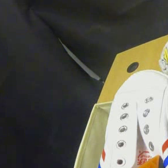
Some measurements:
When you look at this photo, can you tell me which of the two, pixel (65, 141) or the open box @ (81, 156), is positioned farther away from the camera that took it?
pixel (65, 141)
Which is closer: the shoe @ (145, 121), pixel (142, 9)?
the shoe @ (145, 121)
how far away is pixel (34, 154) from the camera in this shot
0.918 metres
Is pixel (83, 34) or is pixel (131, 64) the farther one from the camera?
pixel (83, 34)
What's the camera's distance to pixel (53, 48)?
1.020 metres
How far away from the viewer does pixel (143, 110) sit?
0.162 metres
